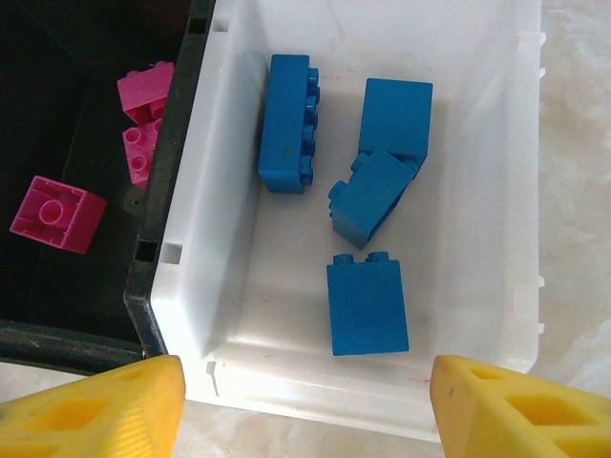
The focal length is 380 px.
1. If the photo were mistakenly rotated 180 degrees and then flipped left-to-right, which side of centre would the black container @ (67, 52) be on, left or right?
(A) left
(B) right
A
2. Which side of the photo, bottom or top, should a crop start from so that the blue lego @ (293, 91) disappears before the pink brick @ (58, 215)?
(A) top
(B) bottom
A
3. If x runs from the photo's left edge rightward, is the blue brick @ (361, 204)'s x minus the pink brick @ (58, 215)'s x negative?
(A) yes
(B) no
B
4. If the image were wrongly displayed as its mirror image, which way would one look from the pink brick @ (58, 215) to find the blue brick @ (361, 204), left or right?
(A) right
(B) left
B
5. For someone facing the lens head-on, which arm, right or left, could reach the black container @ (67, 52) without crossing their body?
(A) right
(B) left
A
